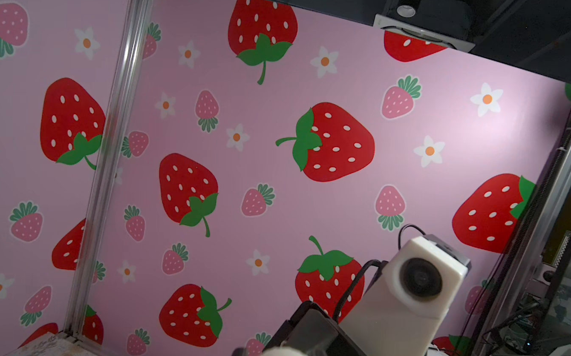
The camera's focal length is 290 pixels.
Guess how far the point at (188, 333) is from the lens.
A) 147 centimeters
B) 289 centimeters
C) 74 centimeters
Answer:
C)
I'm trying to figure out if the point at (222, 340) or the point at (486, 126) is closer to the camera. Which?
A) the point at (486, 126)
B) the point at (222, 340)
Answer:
A)
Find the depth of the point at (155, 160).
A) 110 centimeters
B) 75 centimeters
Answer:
B)
